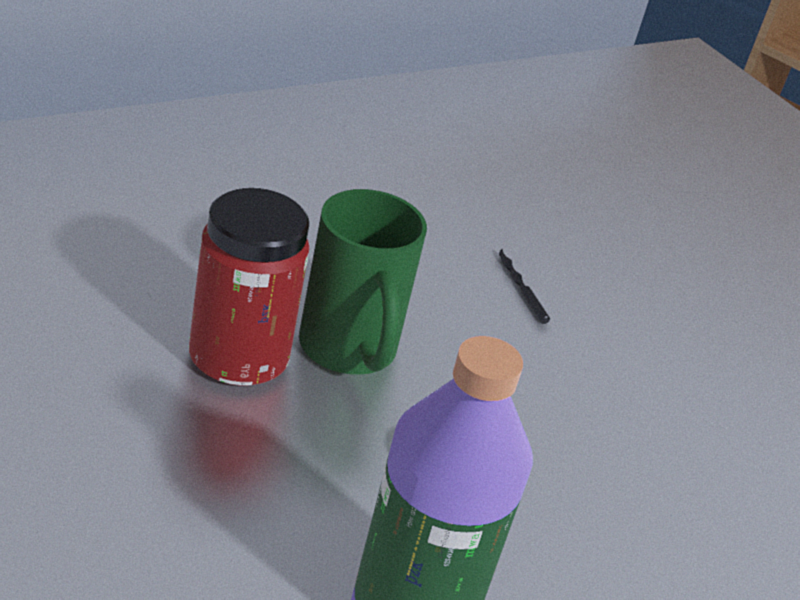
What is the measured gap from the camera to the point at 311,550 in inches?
28.12

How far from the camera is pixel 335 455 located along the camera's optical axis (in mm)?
776

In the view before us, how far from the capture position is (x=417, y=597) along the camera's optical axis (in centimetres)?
63.2

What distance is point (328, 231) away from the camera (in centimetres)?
78.6

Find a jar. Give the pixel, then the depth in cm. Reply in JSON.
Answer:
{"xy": [249, 286], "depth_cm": 75.3}

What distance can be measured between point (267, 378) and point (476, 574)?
0.231m

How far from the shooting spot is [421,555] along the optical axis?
61.5 cm

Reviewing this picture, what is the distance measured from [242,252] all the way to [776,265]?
1.635 ft

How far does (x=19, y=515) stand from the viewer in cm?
69.5

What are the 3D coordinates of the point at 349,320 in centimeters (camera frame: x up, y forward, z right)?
(-1.3, 81.0, -3.2)

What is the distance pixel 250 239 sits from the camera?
29.10 inches

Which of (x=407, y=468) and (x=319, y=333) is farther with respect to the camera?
(x=319, y=333)

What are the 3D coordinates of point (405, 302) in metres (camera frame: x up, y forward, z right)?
(-0.002, 0.822, 0.004)

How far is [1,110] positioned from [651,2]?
236.2cm

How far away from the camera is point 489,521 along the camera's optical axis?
23.72 inches

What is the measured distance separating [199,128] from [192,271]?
0.628ft

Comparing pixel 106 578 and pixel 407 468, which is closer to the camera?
pixel 407 468

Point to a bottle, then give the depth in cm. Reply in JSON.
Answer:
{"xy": [450, 484], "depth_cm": 58.7}

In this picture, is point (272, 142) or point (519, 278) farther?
point (272, 142)
